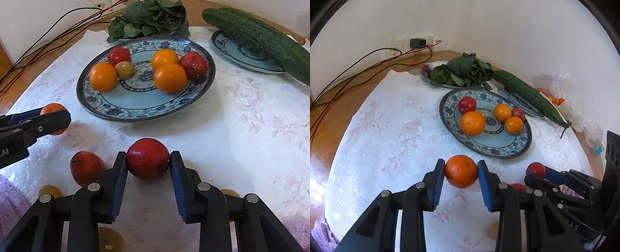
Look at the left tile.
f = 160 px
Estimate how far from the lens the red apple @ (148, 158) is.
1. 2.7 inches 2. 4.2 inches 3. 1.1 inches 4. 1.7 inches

2.

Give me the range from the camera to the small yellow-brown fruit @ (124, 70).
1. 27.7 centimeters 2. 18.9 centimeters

2.

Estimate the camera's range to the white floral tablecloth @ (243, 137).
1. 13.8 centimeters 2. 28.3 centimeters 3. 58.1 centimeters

1.

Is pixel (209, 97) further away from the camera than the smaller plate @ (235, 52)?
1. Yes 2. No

2.

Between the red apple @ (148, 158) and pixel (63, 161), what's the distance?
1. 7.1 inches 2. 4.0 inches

2.

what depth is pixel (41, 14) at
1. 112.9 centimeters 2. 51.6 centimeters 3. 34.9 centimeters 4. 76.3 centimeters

3.

